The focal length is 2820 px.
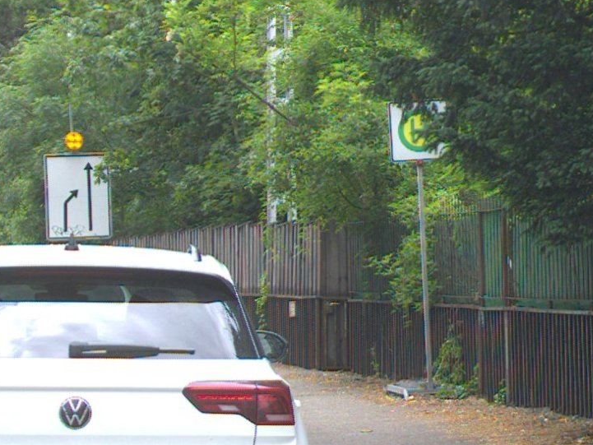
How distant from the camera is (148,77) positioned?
182 ft

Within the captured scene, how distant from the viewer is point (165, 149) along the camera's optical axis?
181 feet

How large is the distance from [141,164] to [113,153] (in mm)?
4351

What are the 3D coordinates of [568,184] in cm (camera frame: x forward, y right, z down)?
(1928, 186, -25)

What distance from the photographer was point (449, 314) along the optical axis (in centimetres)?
2746

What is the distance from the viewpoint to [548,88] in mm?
21984

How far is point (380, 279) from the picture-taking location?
3596cm

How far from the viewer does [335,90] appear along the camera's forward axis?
104 ft

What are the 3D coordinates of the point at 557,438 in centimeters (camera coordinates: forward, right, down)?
(2134, 198, 163)

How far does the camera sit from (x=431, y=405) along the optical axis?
26588 mm

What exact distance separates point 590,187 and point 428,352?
1114cm

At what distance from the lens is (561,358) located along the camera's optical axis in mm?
24702

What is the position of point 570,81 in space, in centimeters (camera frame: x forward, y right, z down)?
(1929, 187, -96)

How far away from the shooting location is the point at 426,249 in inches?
1144
